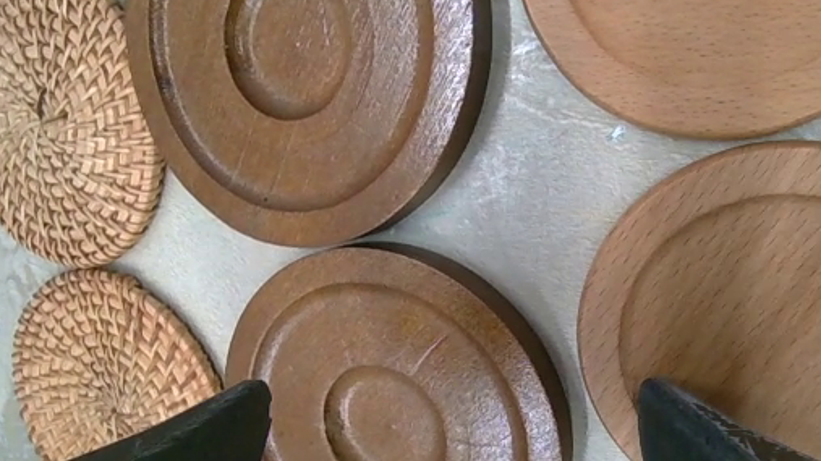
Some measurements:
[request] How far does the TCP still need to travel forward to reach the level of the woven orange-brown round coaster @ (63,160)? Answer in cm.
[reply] 9.1cm.
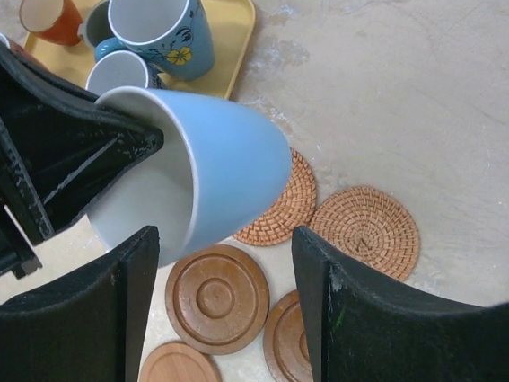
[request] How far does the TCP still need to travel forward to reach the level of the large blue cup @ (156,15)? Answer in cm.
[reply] 29.2cm.
